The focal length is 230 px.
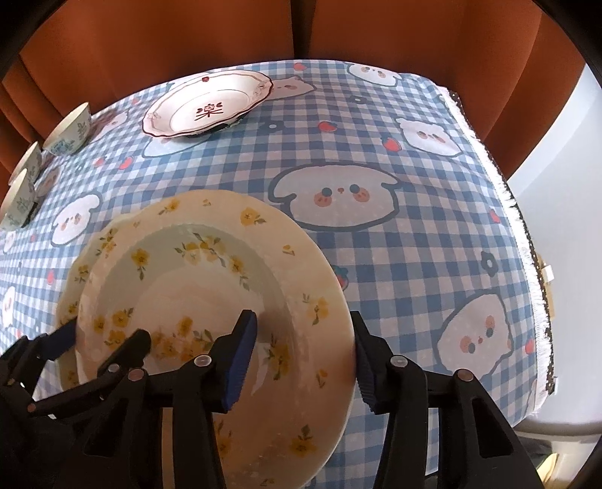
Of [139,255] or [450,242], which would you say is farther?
[450,242]

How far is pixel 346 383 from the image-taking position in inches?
3.40

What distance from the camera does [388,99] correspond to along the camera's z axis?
28.7 cm

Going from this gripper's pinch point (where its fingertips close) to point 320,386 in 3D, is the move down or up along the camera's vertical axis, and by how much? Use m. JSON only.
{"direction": "down", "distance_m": 0.018}

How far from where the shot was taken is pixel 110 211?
0.197 meters

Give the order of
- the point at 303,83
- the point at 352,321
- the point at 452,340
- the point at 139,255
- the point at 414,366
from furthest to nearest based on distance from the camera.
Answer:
the point at 303,83, the point at 452,340, the point at 139,255, the point at 352,321, the point at 414,366

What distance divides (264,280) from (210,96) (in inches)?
12.53

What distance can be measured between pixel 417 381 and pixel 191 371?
0.256 ft

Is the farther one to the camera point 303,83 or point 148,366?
point 303,83

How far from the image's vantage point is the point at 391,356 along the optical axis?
3.16 inches

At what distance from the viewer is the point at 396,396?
62 mm

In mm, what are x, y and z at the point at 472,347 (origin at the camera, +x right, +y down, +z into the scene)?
(153, 79, 152)

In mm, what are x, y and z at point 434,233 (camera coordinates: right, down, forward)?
(128, -24, 193)

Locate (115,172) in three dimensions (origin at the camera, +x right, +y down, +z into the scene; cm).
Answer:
(-24.6, -11.5, 22.2)

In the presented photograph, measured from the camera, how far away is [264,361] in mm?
117

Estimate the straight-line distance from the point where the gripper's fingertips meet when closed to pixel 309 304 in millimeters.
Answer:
30

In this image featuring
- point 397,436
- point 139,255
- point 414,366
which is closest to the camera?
point 397,436

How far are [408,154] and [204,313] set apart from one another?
0.265m

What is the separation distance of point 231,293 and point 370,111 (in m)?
0.299

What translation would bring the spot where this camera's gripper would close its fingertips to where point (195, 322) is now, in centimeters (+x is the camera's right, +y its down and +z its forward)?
(-6.8, 0.5, 0.6)

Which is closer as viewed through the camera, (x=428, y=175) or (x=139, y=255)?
(x=139, y=255)

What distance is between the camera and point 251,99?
0.247 metres

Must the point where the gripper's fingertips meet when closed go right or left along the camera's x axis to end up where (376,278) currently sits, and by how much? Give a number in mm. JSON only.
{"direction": "right", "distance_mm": 60}

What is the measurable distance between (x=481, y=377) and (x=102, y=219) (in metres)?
0.430

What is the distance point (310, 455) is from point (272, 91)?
15.73 inches

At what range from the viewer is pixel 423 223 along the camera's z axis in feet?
0.644

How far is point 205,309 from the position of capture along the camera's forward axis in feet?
0.452
